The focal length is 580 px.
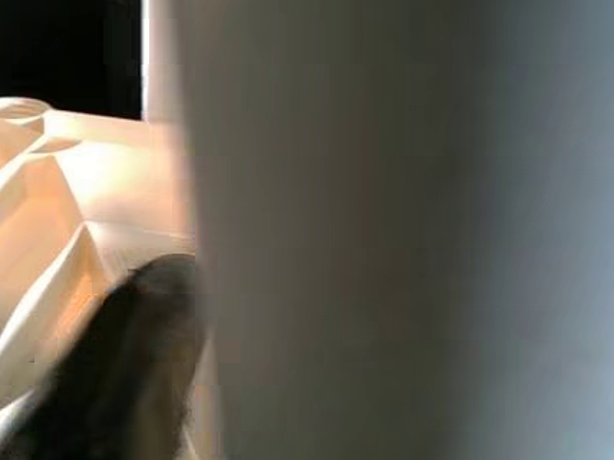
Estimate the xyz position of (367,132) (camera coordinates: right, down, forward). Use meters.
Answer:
(0.006, -0.009, 0.053)

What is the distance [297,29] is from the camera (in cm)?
5.1

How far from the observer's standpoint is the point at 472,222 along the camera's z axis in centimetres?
5.4

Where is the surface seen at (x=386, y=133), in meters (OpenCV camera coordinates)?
(0.007, -0.009, 0.053)

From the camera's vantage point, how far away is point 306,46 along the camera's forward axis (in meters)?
0.052

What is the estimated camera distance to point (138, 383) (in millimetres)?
67

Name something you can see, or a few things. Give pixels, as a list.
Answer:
- leg (445, 240)

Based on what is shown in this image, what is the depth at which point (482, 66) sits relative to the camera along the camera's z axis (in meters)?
0.049

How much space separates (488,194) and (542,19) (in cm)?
1.5

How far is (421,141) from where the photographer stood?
52mm

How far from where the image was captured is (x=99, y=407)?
0.064 metres

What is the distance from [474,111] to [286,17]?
1.8cm

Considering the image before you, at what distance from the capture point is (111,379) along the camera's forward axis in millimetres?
66
